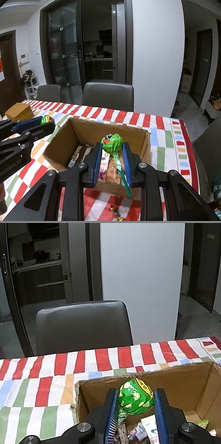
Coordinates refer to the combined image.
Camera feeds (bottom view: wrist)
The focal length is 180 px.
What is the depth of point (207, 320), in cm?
252.6
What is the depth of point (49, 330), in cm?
63.8
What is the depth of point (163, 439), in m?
0.080
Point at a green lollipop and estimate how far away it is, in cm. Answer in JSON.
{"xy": [136, 397], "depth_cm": 11.5}
